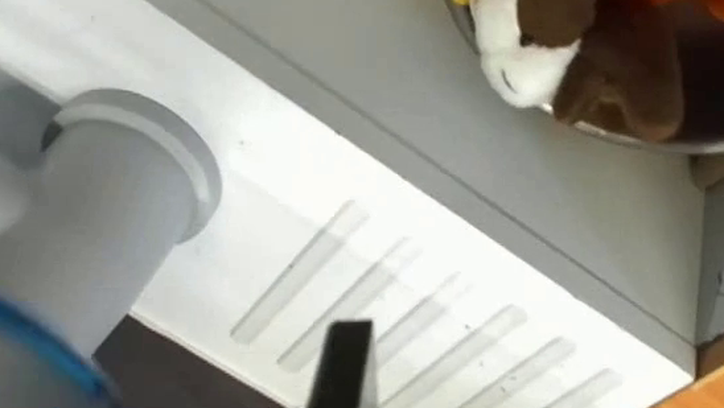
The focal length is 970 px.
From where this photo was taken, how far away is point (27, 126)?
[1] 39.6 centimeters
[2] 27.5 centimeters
[2] 27.5 centimeters
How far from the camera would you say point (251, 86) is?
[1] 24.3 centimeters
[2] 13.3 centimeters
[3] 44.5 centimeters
[1] 24.3 centimeters
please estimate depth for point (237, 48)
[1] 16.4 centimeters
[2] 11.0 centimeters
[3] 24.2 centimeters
[3] 24.2 centimeters
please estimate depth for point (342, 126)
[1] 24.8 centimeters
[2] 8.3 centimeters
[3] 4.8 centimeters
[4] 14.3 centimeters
[1] 24.8 centimeters
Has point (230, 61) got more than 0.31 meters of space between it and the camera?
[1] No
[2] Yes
[1] No
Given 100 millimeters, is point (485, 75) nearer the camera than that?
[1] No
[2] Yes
[1] No
